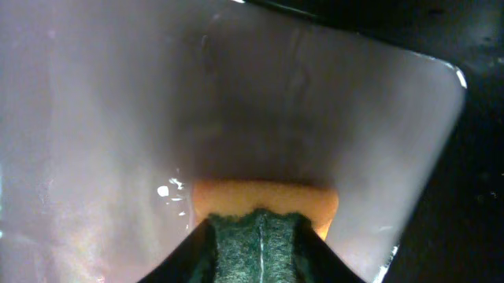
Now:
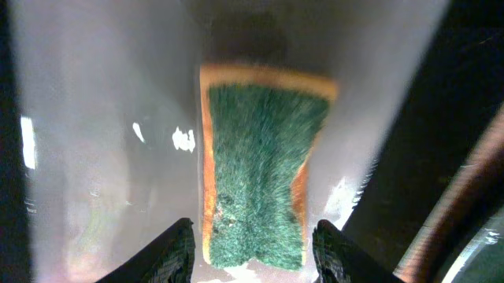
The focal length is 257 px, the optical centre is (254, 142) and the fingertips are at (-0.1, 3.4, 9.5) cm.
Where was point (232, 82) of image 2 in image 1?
[223, 216]
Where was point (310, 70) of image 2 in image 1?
[307, 182]
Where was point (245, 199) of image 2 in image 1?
out of view
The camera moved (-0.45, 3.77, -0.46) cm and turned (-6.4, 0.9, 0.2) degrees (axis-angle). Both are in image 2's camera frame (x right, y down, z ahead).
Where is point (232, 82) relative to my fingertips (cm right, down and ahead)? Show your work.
In image 1: (223, 216)
Lens distortion: small
Corrected for the turn = (223, 216) rotated by (6.4, -0.9, -0.2) degrees = (220, 186)
Disparity in y = 186 − 82 = 104 px
Pixels from centre = 186 − 142 = 44 px
Depth = (focal length × move down − pixels from centre × move ahead) / disparity = (257 × 3.77 − 44 × (-0.46)) / 104 = (968.89 − (-20.24)) / 104 = 989.13 / 104 = 9.5 cm
Right of the camera = (x − centre x) × depth / focal length = (232 − 254) × 9.5 / 257 = -0.8 cm
Down from the camera = (y − centre y) × depth / focal length = (82 − 142) × 9.5 / 257 = -2.2 cm
Offset = (right, down, depth) − fingertips = (-0.8, -2.2, 9.5) − (-0.1, 3.4, 9.5) = (-0.7, -5.6, 0.0) cm
Between the fingers? no
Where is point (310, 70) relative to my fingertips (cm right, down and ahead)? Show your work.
In image 1: (307, 182)
Lens distortion: small
Corrected for the turn = (307, 182) rotated by (6.4, -0.9, -0.2) degrees = (302, 153)
Disparity in y = 153 − 70 = 83 px
Pixels from centre = 153 − 142 = 11 px
Depth = (focal length × move down − pixels from centre × move ahead) / disparity = (257 × 3.77 − 11 × (-0.46)) / 83 = (968.89 − (-5.06)) / 83 = 973.95 / 83 = 11.7 cm
Right of the camera = (x − centre x) × depth / focal length = (310 − 254) × 11.7 / 257 = 2.5 cm
Down from the camera = (y − centre y) × depth / focal length = (70 − 142) × 11.7 / 257 = -3.3 cm
Offset = (right, down, depth) − fingertips = (2.5, -3.3, 11.7) − (-0.1, 3.4, 9.5) = (2.6, -6.7, 2.2) cm
Between the fingers? no
